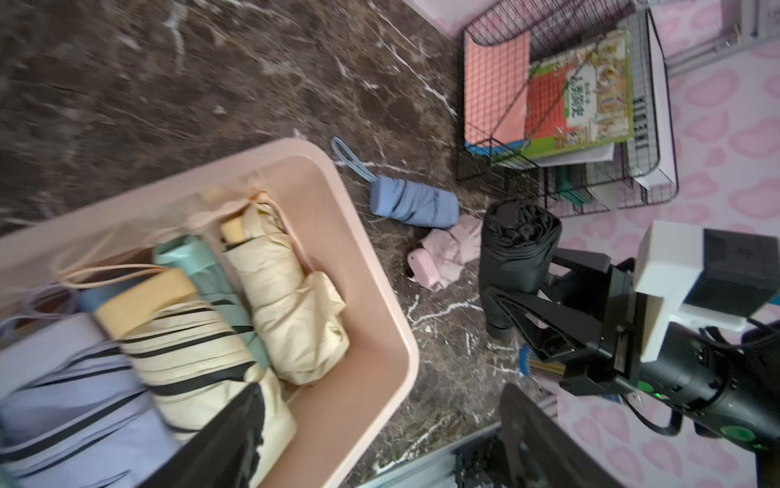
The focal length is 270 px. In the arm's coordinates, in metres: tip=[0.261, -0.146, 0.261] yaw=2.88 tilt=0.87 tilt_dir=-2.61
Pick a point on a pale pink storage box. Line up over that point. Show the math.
Pale pink storage box: pixel (342, 410)
Going straight down, the gripper lands at: (242, 323)
Gap right in the image: about 0.071 m
Gap up in the image: about -0.072 m
Image right, in the arm's axes = (cos(yaw), sin(yaw)) = (cos(2.88), sin(2.88)) = (-0.966, 0.259)
Image up, in the arm's axes = (-sin(yaw), cos(yaw)) = (-0.259, -0.966)
Move = gap right * image right + gap up * image up = 0.071 * (-0.966, 0.259) + (-0.072) * (-0.259, -0.966) = (-0.050, 0.088) m
Goal = tip + move = (0.261, -0.146) + (-0.050, 0.088) = (0.211, -0.058) m
Length of the move = sqrt((-0.050)^2 + 0.088^2) = 0.101 m
Already lined up (within 0.02 m)? 0.101 >= 0.02, so no
